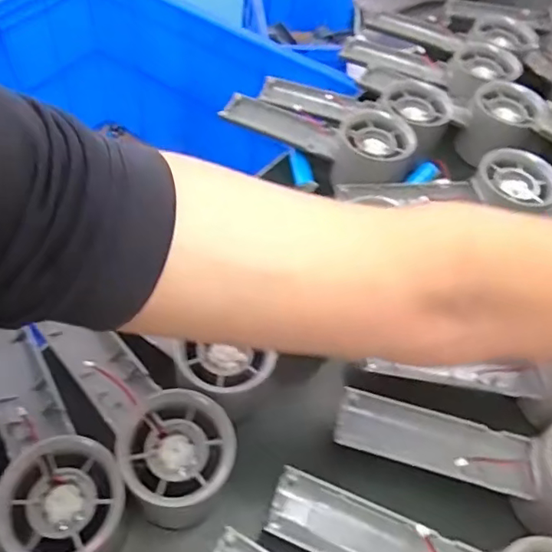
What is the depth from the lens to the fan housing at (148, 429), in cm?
31.1
